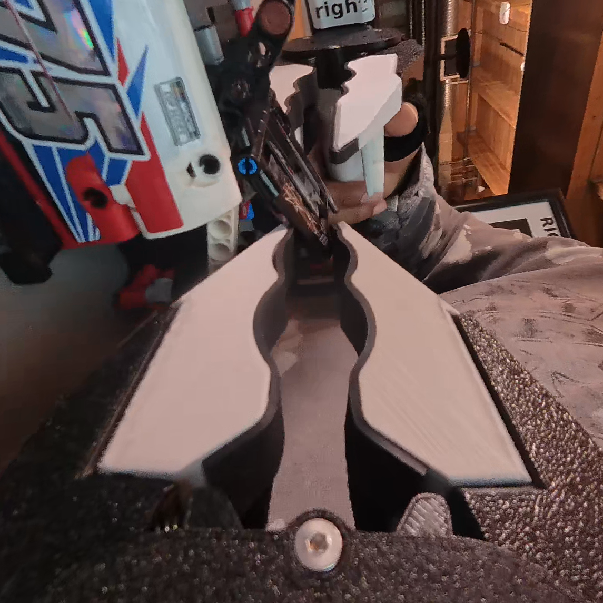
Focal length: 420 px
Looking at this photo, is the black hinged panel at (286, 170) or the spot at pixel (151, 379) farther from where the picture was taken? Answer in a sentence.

That would be the black hinged panel at (286, 170).

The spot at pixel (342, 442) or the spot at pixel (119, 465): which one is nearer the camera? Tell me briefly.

the spot at pixel (119, 465)

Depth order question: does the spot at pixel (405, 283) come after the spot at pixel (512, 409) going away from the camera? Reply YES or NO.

YES

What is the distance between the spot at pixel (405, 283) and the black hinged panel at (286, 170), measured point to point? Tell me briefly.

About 0.050m apart.

